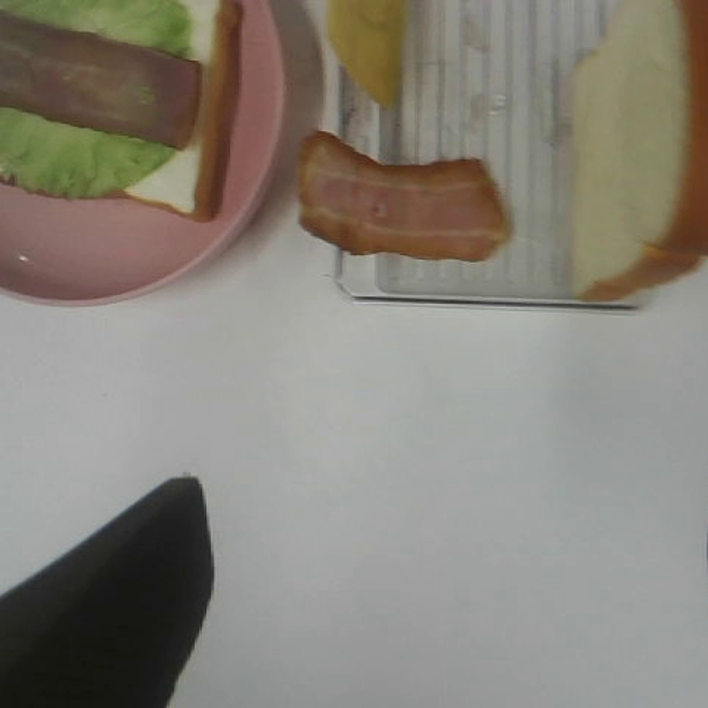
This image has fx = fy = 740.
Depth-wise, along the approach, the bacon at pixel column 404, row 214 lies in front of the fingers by 241 millimetres.
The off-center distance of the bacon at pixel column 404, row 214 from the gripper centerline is 15 millimetres to the left.
